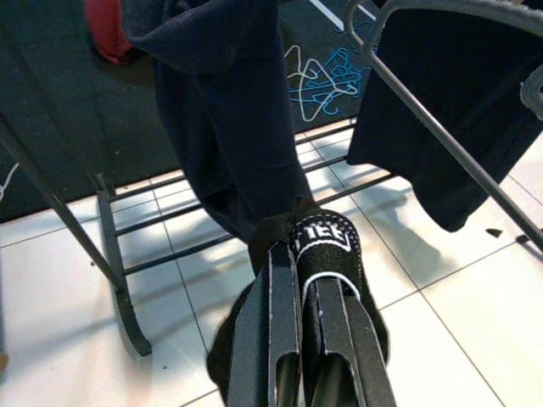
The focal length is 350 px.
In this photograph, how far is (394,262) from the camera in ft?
3.193

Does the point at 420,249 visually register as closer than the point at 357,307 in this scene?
No

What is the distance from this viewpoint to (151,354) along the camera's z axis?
810mm

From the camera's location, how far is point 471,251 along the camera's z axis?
3.305 ft

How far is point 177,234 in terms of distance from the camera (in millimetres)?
1008

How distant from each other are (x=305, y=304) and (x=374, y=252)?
958mm

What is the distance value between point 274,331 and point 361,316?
2.0cm

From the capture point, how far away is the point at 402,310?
2.938 ft

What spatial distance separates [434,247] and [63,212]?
3.068 feet

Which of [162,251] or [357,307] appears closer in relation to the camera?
[357,307]

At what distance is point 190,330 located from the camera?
0.848m

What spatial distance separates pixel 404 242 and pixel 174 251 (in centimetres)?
66.4

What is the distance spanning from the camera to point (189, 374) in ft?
2.597

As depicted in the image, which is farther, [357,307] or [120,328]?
[120,328]

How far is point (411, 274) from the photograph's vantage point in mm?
955

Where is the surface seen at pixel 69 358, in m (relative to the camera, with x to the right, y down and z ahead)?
(-0.477, 0.361, 0.800)

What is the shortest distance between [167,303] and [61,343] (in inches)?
9.94

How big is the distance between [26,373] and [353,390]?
0.978 metres

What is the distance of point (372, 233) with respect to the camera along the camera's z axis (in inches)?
40.34

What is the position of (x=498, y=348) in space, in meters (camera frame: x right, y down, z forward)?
(0.553, 0.358, 0.850)

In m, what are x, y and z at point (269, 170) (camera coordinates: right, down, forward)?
(-0.006, -0.038, 0.401)
